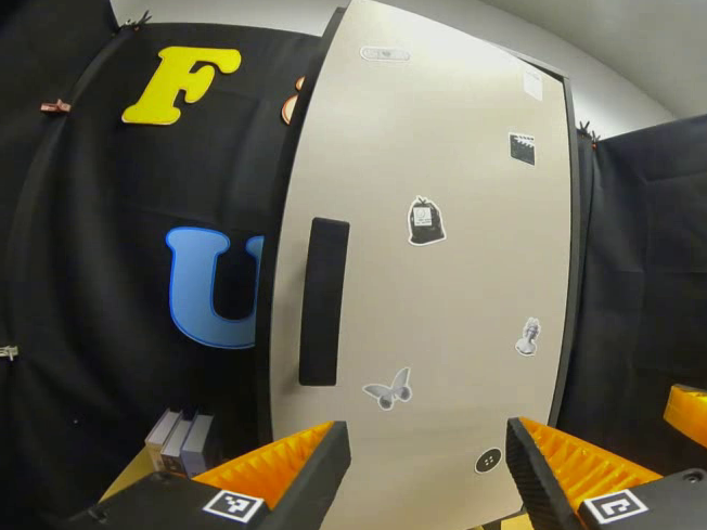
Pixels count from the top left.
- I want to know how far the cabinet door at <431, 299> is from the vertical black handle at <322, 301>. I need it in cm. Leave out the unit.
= 11.8
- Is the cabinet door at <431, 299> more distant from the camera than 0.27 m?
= yes
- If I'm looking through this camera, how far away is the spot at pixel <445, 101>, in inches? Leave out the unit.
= 15.2
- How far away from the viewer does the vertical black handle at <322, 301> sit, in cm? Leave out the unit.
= 34.6
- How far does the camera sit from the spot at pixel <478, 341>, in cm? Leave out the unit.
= 37.7
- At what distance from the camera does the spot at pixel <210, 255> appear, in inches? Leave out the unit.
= 29.9
